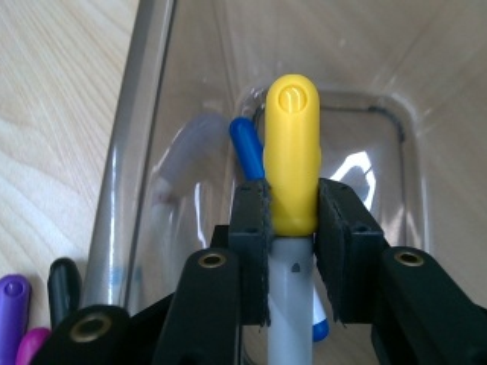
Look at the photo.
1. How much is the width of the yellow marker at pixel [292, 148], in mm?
18
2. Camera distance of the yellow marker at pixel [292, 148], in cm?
9.9
